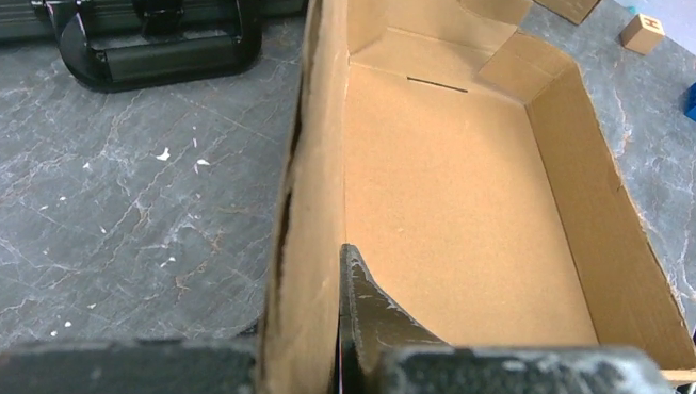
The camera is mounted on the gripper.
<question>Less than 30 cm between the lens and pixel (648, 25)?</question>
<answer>no</answer>
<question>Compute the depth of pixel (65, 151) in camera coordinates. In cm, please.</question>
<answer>roughly 28.5 cm</answer>
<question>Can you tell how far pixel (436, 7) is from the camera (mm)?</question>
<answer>roughly 365 mm</answer>
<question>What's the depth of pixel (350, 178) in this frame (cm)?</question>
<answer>roughly 32.8 cm</answer>
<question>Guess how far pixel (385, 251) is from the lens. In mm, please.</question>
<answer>roughly 303 mm</answer>
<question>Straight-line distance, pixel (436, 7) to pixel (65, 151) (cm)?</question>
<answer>roughly 28.7 cm</answer>
